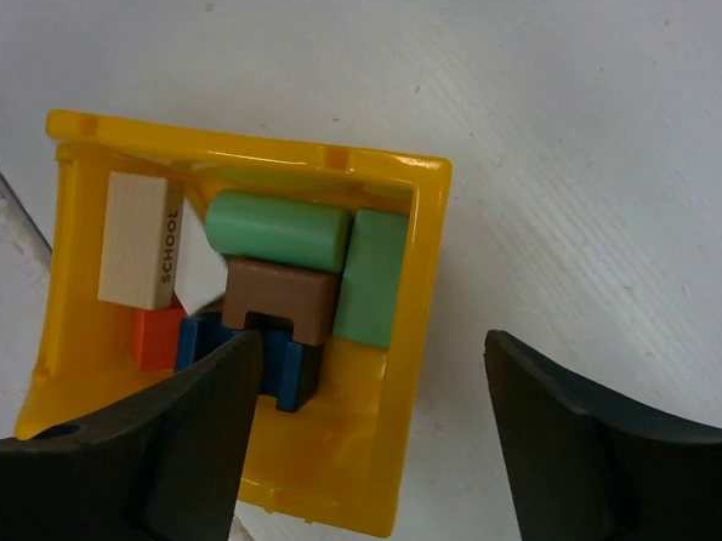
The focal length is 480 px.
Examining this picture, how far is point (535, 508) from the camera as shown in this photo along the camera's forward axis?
10.1 cm

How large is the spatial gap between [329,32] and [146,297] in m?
0.147

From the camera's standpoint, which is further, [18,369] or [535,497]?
[18,369]

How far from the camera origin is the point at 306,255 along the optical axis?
183mm

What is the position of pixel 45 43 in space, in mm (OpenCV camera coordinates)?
(-166, -120, 256)

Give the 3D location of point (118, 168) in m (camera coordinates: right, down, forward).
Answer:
(-0.107, -0.045, 0.214)

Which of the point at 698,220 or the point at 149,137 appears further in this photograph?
the point at 698,220

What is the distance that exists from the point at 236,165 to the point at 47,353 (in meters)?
0.122

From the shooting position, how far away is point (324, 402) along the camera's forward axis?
0.218m

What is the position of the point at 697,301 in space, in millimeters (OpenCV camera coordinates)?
(140, 13, 192)

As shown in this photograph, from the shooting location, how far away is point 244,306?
0.622 feet

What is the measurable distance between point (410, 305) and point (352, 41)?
140 mm

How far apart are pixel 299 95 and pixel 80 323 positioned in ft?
0.463

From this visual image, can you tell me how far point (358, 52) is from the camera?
220 mm

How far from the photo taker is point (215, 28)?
0.770ft

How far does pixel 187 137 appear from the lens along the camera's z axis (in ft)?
0.524

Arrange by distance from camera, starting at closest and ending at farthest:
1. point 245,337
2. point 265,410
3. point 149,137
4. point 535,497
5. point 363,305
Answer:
point 535,497 < point 245,337 < point 149,137 < point 363,305 < point 265,410

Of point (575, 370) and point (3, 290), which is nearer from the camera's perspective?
point (575, 370)

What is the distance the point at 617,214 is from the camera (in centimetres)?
19.8

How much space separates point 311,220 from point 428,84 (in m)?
0.087

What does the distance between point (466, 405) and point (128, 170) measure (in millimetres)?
186

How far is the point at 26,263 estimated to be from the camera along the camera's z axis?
0.854 ft

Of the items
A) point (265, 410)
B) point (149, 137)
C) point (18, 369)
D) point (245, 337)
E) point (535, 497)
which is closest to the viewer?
point (535, 497)
